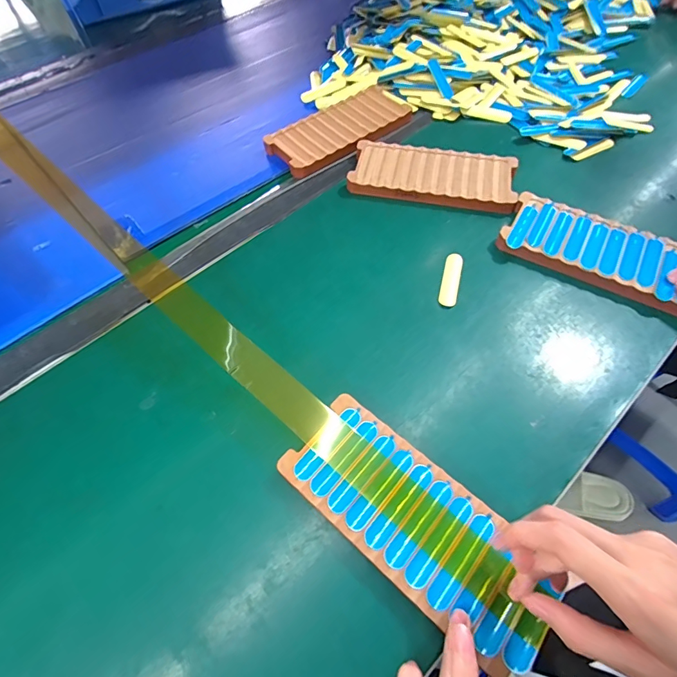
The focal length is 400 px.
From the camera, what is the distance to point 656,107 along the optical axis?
50.6 cm

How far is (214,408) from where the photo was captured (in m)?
0.315

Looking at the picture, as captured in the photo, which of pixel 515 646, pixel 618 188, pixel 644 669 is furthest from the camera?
pixel 618 188

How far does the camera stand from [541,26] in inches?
23.58

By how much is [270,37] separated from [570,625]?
0.855m

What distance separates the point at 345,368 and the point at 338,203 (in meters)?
0.200

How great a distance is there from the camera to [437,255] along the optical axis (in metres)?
0.398

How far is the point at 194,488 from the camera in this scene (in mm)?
285

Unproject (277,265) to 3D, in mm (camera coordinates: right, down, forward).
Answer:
(-58, -70, 387)

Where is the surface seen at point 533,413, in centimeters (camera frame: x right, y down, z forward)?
(15.0, 5.8, 31.0)

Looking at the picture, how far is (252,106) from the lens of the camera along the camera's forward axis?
56.8cm

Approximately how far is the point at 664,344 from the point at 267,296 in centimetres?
34.0

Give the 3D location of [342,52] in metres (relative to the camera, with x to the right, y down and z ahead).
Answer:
(0.005, -0.414, 0.583)

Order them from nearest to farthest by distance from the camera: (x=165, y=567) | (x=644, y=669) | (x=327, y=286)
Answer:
(x=644, y=669) → (x=165, y=567) → (x=327, y=286)

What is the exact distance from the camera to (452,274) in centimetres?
38.1

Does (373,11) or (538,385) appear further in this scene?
(373,11)

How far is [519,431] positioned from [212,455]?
0.752 feet

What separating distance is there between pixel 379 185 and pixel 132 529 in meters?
0.379

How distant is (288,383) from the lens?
0.962ft

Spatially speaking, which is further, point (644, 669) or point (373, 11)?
point (373, 11)

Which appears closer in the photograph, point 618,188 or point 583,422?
point 583,422

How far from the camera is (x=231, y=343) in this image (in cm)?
30.0

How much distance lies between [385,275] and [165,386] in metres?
0.215
